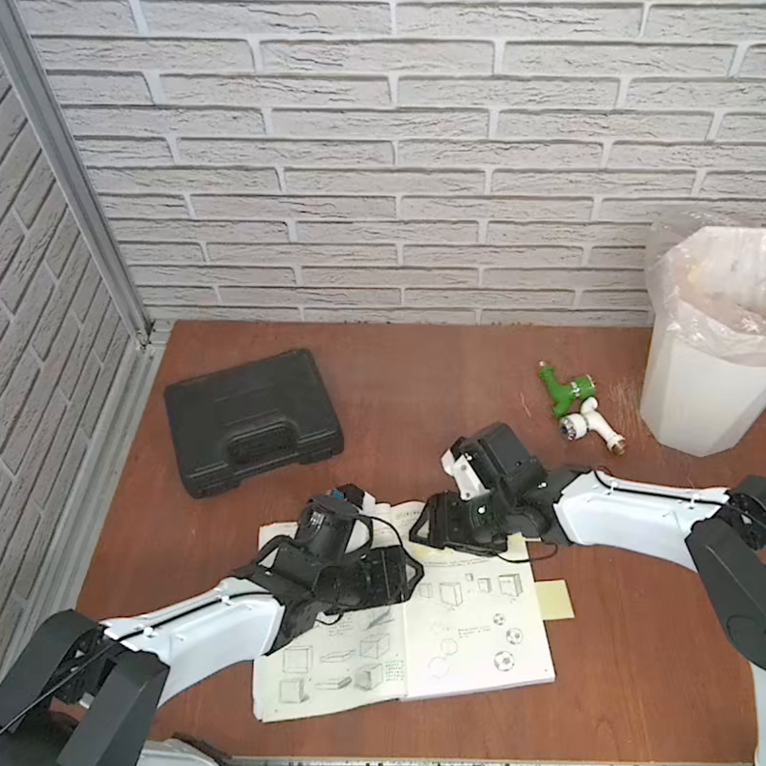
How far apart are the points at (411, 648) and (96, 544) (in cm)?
46.7
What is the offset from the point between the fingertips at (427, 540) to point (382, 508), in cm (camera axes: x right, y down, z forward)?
-6.4, -3.6, 4.1
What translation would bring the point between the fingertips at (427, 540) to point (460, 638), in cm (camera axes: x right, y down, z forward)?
4.2, 10.9, -6.3
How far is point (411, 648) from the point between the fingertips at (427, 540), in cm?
14.0
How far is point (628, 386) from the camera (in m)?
1.151
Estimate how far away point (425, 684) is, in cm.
83.8
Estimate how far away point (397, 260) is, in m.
1.157
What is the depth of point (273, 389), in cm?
107.2
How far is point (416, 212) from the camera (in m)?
1.086
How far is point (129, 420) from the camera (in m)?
1.121
